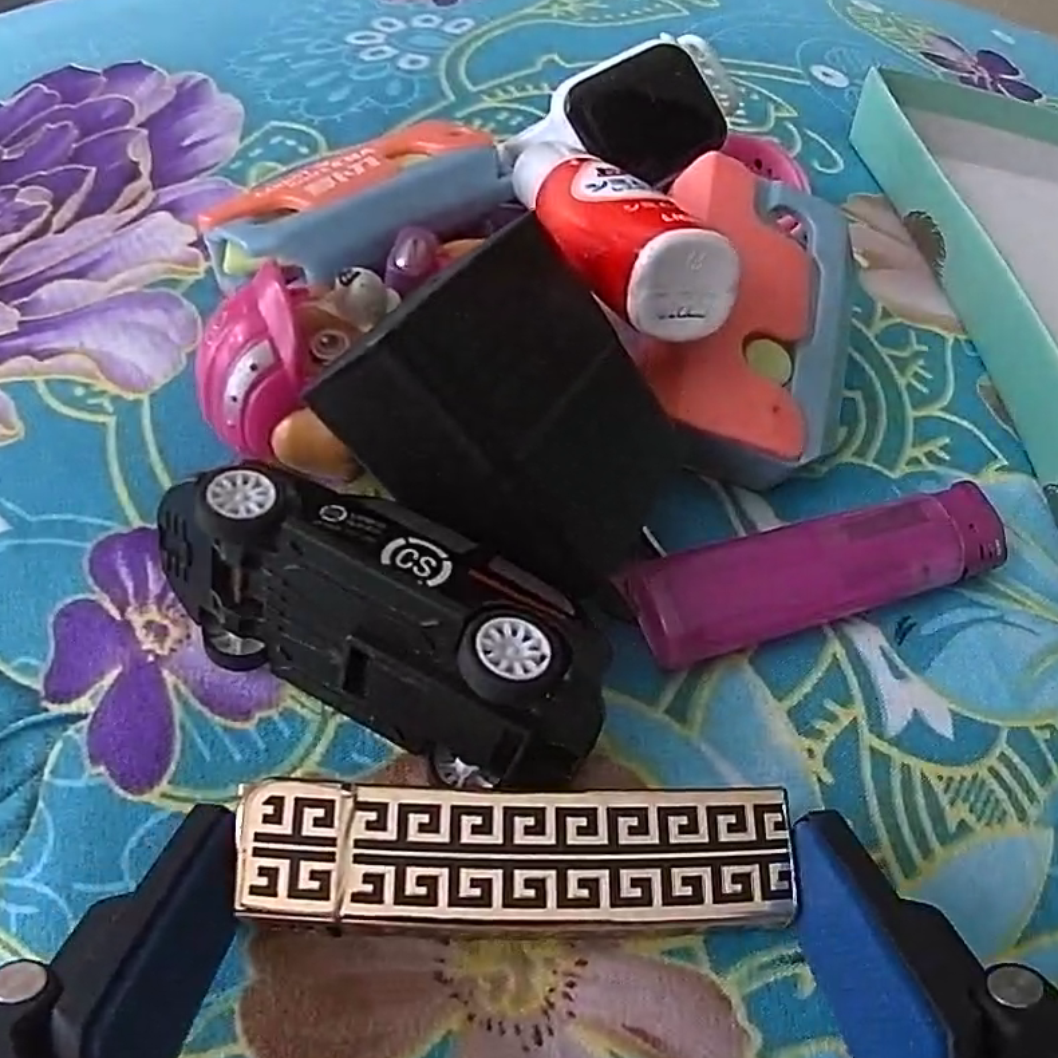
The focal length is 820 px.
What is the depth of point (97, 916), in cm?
8.2
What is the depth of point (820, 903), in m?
0.099
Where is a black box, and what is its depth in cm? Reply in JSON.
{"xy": [508, 426], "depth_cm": 11.2}
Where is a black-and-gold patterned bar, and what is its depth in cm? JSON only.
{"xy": [514, 851], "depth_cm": 10.9}
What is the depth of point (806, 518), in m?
0.157
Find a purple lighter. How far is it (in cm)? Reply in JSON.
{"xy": [816, 573], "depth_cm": 13.9}
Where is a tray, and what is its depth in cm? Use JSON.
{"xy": [1050, 466], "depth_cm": 15.6}
